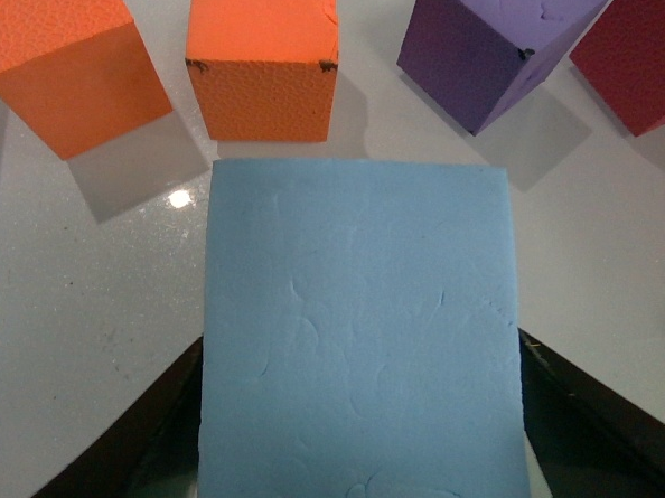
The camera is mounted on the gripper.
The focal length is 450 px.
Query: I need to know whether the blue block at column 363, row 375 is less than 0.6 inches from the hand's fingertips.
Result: Nope
